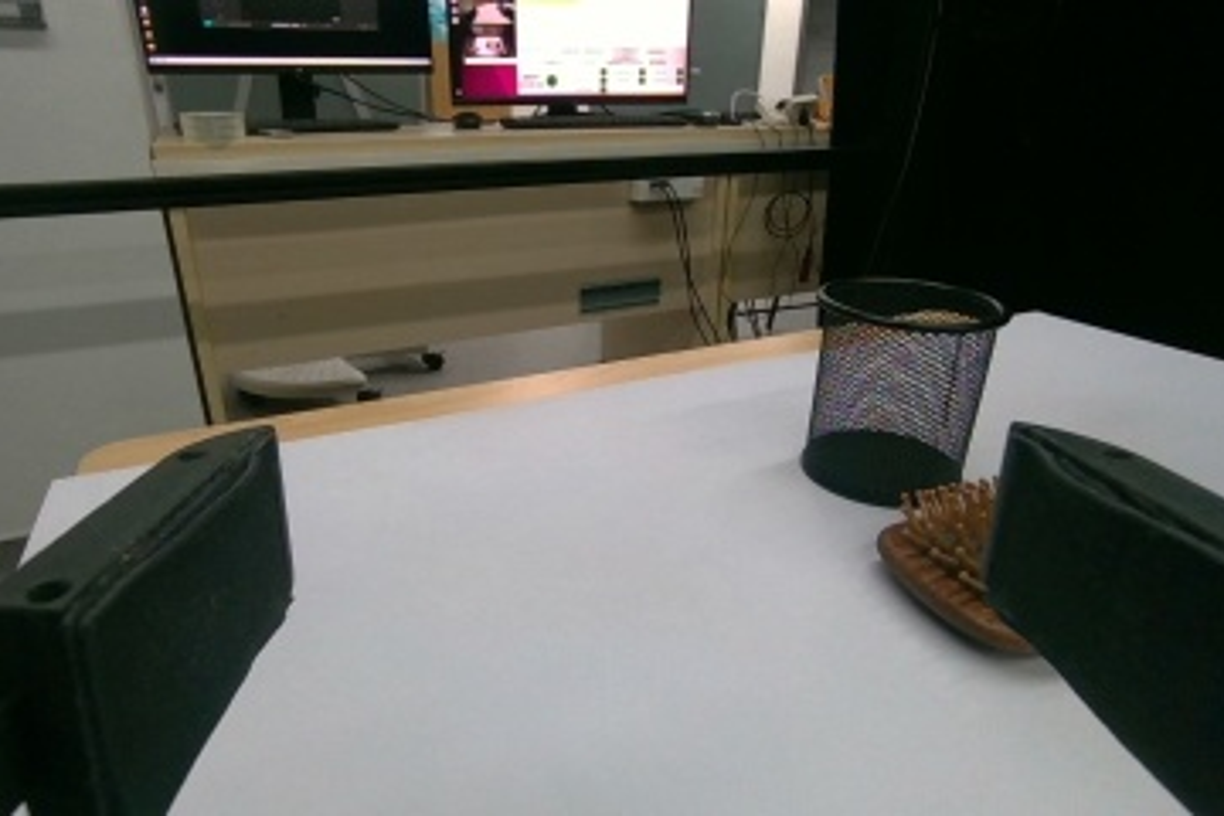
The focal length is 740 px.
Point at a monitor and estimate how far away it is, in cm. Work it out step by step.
Location: (562, 56)
Edge pixels: (450, 56), (688, 56)
Size in the image = 688 - 450 = 238 px
True size ≈ 60.2 cm
Distance = focal length · true size / size in the image = 740 · 60.2 / 238 = 187.2 cm
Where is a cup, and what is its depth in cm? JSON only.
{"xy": [906, 345], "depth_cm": 34.3}
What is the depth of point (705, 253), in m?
1.76
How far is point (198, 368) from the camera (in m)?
1.39
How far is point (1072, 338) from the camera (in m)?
0.63
